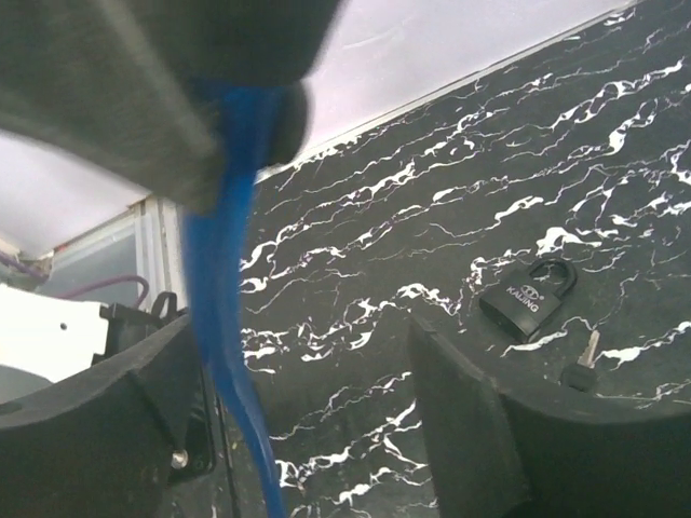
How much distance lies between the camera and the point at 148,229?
665 millimetres

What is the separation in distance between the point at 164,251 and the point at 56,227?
195mm

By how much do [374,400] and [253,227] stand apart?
28.0 centimetres

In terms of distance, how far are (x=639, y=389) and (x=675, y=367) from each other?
0.110ft

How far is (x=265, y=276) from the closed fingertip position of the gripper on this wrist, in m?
0.422

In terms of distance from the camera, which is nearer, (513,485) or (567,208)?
(513,485)

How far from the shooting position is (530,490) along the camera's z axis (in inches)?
2.82

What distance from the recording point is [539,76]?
0.597 meters

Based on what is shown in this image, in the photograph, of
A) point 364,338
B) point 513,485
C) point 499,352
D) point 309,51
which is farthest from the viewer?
point 364,338

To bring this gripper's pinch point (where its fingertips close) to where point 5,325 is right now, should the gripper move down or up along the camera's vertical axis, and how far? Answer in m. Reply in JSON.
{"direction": "down", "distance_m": 0.031}

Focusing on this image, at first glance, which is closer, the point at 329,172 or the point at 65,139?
the point at 65,139

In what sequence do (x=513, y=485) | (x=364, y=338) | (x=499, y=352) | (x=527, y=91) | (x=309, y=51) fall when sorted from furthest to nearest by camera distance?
(x=527, y=91) → (x=364, y=338) → (x=499, y=352) → (x=513, y=485) → (x=309, y=51)

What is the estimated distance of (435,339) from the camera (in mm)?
121

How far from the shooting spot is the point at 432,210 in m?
0.541

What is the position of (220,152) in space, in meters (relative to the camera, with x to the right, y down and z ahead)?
(-0.017, -0.014, 0.061)

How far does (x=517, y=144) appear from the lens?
55.4 centimetres

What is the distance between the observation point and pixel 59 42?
0.181 feet

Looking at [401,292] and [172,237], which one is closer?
[401,292]

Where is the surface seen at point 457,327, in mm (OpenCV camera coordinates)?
(108, 67, 466)

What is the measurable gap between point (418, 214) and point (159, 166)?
496mm

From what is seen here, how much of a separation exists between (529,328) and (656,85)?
0.333 m

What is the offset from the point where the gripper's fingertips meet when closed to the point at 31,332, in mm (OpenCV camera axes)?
(-227, 39, 198)

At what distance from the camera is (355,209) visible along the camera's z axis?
0.573 metres

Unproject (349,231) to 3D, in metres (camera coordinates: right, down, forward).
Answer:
(0.003, -0.033, 0.560)

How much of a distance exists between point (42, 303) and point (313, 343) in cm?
25.9

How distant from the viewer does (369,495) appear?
16.15 inches

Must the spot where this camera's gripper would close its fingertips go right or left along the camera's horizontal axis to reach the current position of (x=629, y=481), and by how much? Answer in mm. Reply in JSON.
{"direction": "right", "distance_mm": 52}
